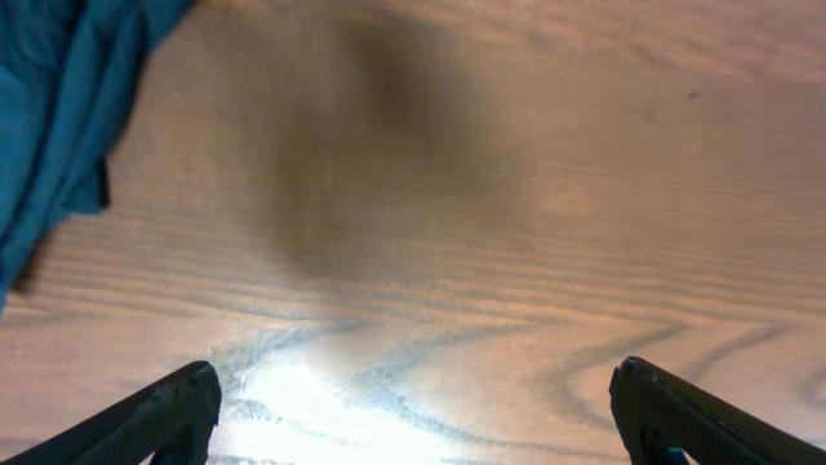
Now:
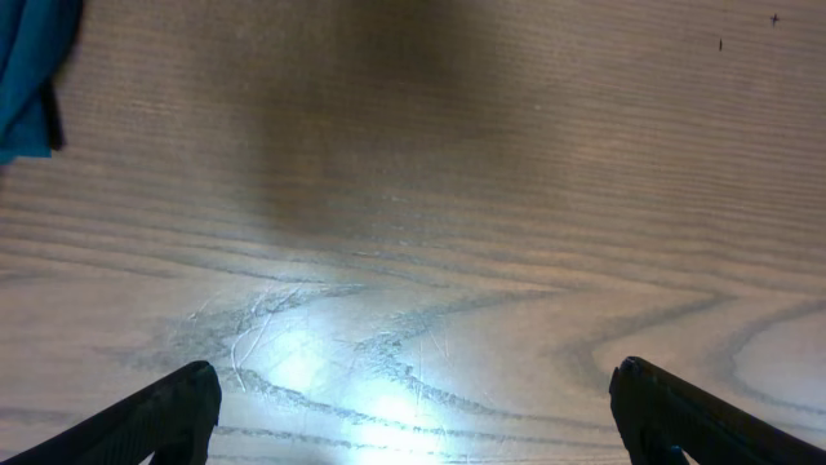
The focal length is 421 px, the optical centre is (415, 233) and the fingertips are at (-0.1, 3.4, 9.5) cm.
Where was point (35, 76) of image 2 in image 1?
[96, 151]
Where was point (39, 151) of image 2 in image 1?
[91, 209]
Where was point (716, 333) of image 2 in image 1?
[678, 362]
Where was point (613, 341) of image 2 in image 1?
[585, 369]
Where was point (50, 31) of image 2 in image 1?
[111, 118]
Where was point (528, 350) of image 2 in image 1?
[508, 380]
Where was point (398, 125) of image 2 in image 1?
[387, 185]
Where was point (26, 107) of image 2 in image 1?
[87, 175]
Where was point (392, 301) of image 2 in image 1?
[385, 336]
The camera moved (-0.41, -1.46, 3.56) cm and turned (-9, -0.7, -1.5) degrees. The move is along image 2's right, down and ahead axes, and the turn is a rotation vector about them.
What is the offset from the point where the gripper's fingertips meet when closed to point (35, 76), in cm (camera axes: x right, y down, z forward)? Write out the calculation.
Same point in image 1: (96, 151)
Lens distortion: small
Corrected for the turn = (96, 151) rotated by (9, 0.7, 1.5) degrees = (93, 72)
Disparity in x = 93 - 35 = 58 px
Pixels from centre = 93 - 415 = -322 px
Depth = (focal length * move right - pixels from centre * move ahead) / disparity = (421 * (-0.41) - (-322) * 3.56) / 58 = (-172.61 - (-1146.32)) / 58 = 973.71 / 58 = 16.8 cm
Right of the camera ≈ -15.4 cm
Down from the camera ≈ -6.3 cm
Offset = (right, down, depth) - fingertips = (-15.4, -6.3, 16.8) - (-0.1, 3.4, 9.5) = (-15.3, -9.7, 7.3) cm
Between the fingers? no
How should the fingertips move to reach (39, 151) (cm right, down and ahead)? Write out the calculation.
Same point in image 1: (91, 209)
Lens distortion: small
Corrected for the turn = (91, 209) rotated by (9, 0.7, 1.5) degrees = (93, 133)
Disparity in x = 93 - 39 = 54 px
Pixels from centre = 93 - 415 = -322 px
Depth = (focal length * move right - pixels from centre * move ahead) / disparity = (421 * (-0.41) - (-322) * 3.56) / 54 = (-172.61 - (-1146.32)) / 54 = 973.71 / 54 = 18.0 cm
Right of the camera ≈ -16.3 cm
Down from the camera ≈ -3.6 cm
Offset = (right, down, depth) - fingertips = (-16.3, -3.6, 18.0) - (-0.1, 3.4, 9.5) = (-16.2, -7.0, 8.5) cm
Between the fingers? no
